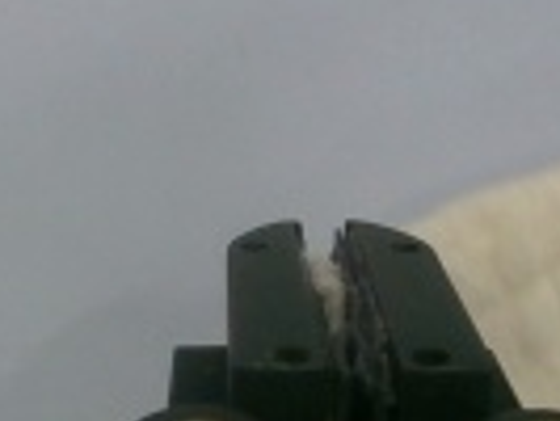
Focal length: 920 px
From the camera's point of view, how much farther is the spot at pixel <200, 212> than the spot at pixel <275, 410>?
51 millimetres
What's the camera depth reading for the spot at pixel <288, 271>?
101 millimetres
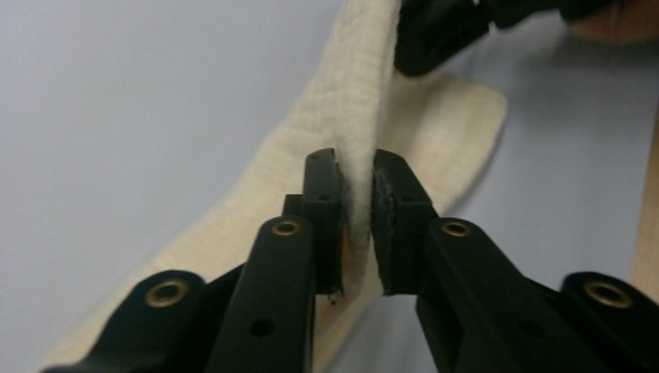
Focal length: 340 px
From the camera's point of view, how much farther is the spot at pixel <171, 159> than the spot at pixel <87, 339>?
33 millimetres
What's the camera depth reading for the spot at pixel <474, 352>?
55 millimetres
